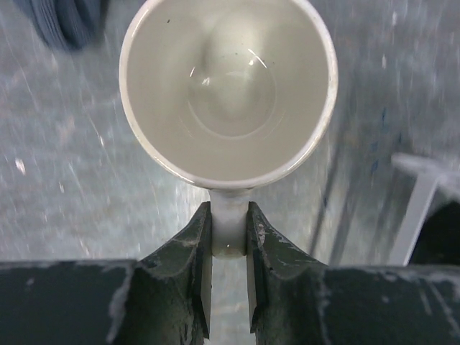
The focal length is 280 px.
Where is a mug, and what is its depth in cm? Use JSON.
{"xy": [228, 83], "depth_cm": 14.1}
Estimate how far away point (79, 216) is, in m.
0.222
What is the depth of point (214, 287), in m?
0.231
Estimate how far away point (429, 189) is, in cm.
13.6
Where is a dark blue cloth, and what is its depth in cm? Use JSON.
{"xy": [66, 24], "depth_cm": 15.9}
